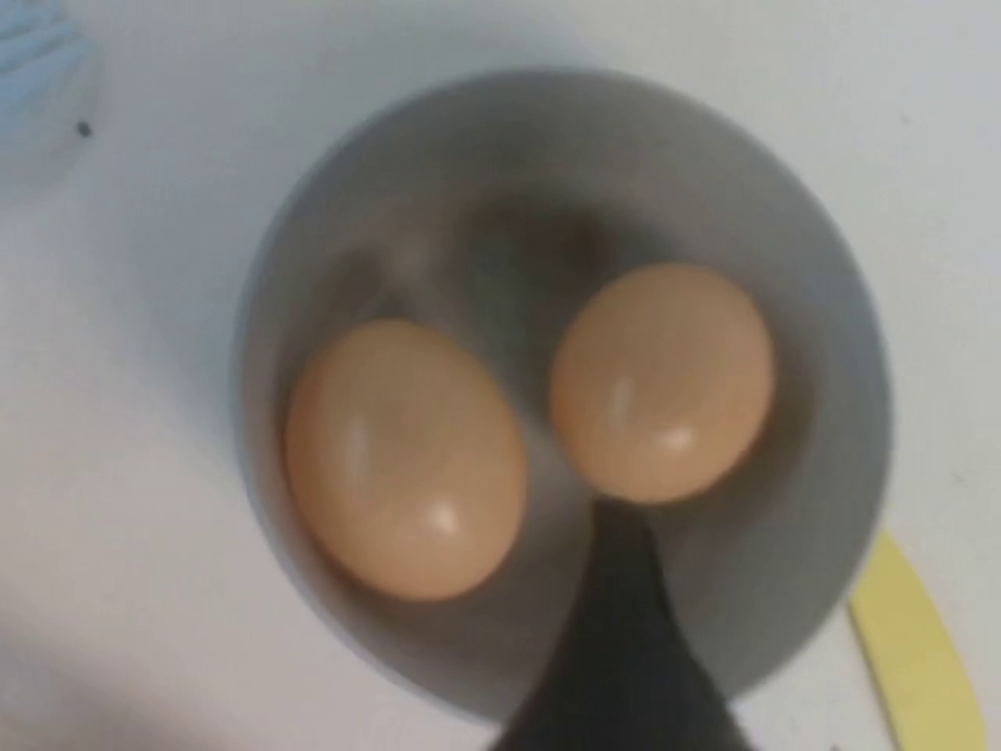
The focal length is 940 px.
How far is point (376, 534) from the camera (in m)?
0.167
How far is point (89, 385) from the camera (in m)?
0.197
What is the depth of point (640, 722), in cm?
6.6
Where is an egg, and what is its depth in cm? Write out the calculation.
Location: (404, 449)
Opposite edges: (323, 350), (490, 573)
Size in pixels = √((490 - 323)² + (573 - 350)²) = 279 px
Actual size ≈ 5.3 cm
Distance = focal length · actual size / size in pixels = 940 · 5.3 / 279 = 17.9 cm
